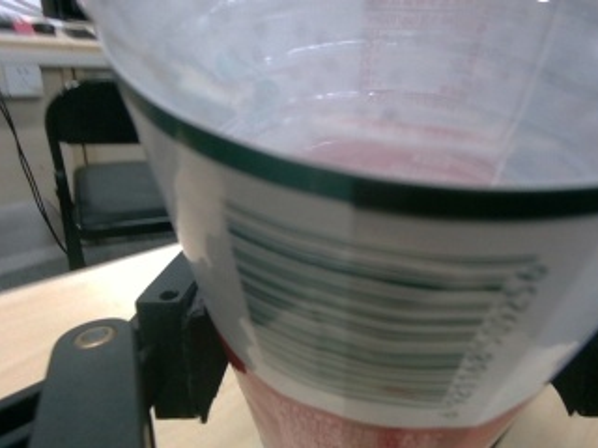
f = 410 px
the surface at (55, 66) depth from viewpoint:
1.3 meters
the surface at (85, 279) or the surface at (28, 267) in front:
the surface at (85, 279)
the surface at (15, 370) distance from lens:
0.4 meters
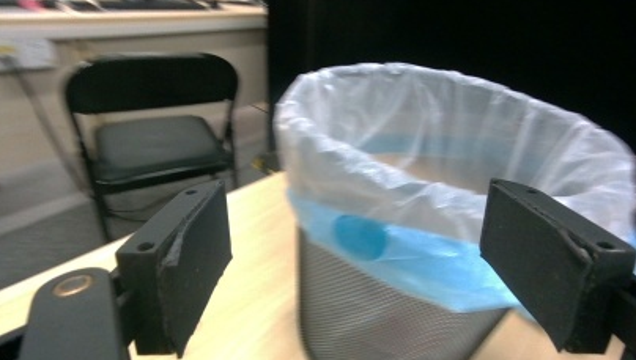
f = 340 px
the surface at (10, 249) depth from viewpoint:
1.3 meters
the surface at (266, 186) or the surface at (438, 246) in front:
the surface at (438, 246)
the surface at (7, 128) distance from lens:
1.2 meters
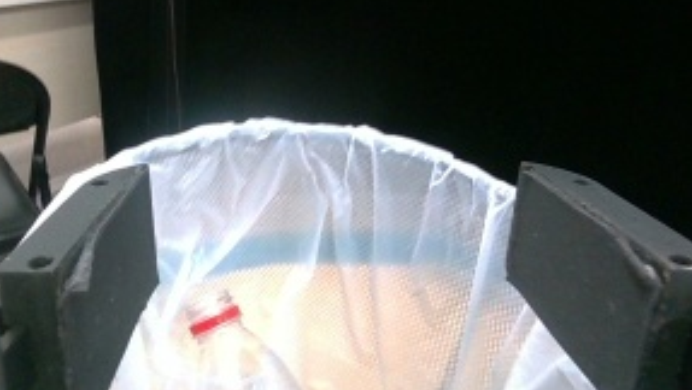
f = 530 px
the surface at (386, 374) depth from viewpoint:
0.4 meters
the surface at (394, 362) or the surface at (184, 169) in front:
the surface at (184, 169)
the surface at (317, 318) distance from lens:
0.4 meters
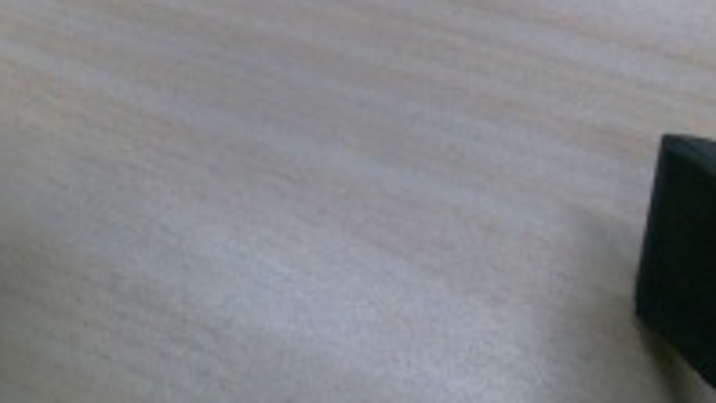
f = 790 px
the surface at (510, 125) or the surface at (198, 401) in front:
the surface at (198, 401)
